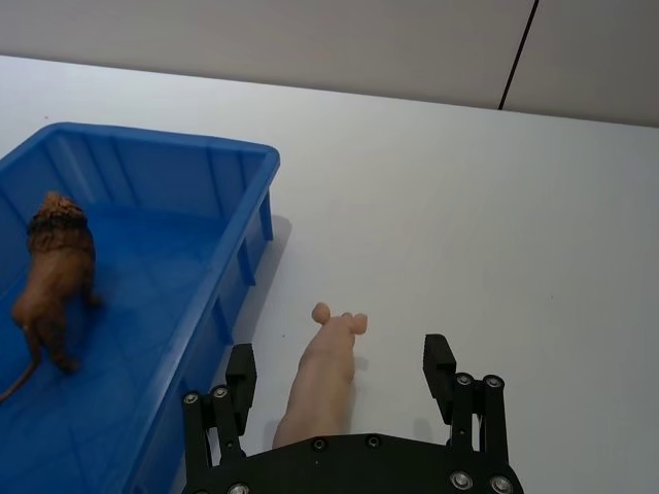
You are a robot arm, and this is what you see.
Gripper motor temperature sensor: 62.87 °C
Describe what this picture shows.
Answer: A black gripper is positioned around a pink toy pig on a white surface, next to a blue bin holding a brown toy lion.
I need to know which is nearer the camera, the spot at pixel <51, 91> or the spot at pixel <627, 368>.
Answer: the spot at pixel <627, 368>
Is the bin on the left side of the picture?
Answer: Yes, it is.
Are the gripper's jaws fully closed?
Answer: No, they are open.
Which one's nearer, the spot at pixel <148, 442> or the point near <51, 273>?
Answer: the spot at pixel <148, 442>
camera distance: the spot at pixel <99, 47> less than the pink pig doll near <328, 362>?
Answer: no
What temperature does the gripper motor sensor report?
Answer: 62.87 °C
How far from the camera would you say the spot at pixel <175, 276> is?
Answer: roughly 12 inches
